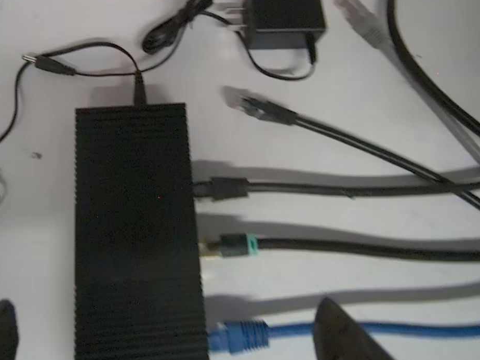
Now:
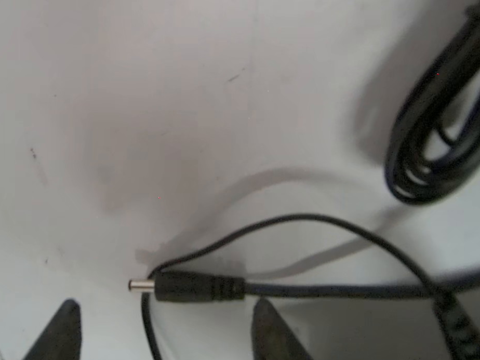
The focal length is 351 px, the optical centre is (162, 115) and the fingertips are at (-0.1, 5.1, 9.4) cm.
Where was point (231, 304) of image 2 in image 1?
[67, 77]
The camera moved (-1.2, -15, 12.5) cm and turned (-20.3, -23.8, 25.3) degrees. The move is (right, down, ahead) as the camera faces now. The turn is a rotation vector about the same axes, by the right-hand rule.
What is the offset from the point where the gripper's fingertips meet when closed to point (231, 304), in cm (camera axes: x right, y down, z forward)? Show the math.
Match in image 1: (67, 77)
Lens distortion: small
Corrected for the turn = (67, 77) rotated by (20.3, 23.8, -25.3) degrees = (174, -37)
Disparity in y = -37 - 304 = -341 px
Pixels from centre = -37 - 115 = -152 px
Depth = (focal length * move down - pixels from centre * move ahead) / disparity = (351 * (-15) - (-152) * 12.5) / (-341) = (-5265 - (-1900)) / (-341) = -3365 / (-341) = 9.9 cm
Right of the camera ≈ 1.9 cm
Down from the camera ≈ 5.0 cm
Offset = (right, down, depth) - fingertips = (1.9, 5.0, 9.9) - (-0.1, 5.1, 9.4) = (2.0, -0.1, 0.5) cm
Between the fingers? maybe
